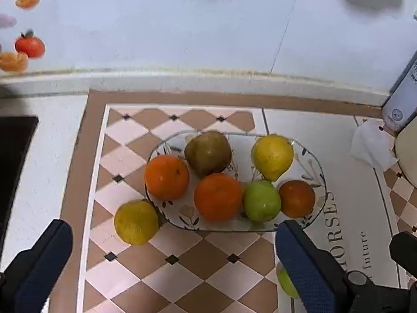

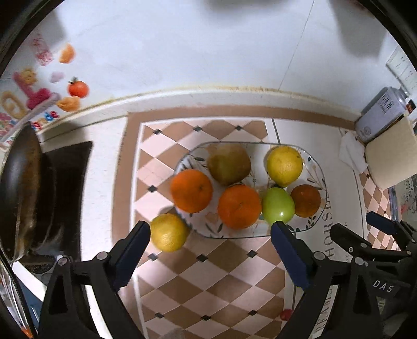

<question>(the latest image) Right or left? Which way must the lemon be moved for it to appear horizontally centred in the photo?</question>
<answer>Left.</answer>
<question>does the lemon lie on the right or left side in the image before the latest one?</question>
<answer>Left.</answer>
